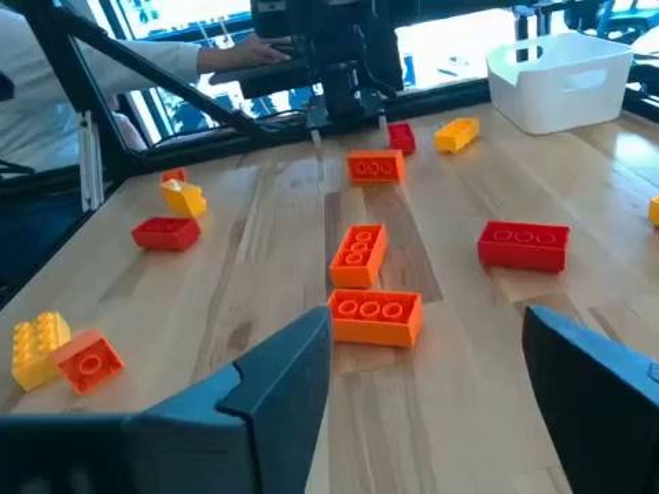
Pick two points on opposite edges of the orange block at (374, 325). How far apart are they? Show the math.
Real size ≈ 3.7 cm
Edge pixels: (373, 344), (376, 291)
Size in the image = √((376 - 373)² + (344 - 291)²) = 53 px
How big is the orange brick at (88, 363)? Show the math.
Real size ≈ 3.6 cm
Edge pixels: (73, 340), (102, 383)
Size in the image = √((102 - 73)² + (383 - 340)²) = 52 px
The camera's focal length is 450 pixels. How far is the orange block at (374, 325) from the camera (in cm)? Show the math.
Depth = focal length × real size / size in the image = 450 × 3.7 / 53 = 31.4 cm
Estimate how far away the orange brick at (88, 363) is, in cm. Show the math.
Depth = focal length × real size / size in the image = 450 × 3.6 / 52 = 31.2 cm
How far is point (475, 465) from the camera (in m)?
0.221
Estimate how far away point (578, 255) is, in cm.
34.8
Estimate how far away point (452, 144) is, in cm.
55.8
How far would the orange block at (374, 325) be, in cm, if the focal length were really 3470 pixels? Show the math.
Depth = focal length × real size / size in the image = 3470 × 3.7 / 53 = 242.2 cm
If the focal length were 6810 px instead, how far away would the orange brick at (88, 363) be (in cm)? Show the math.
Depth = focal length × real size / size in the image = 6810 × 3.6 / 52 = 471.5 cm
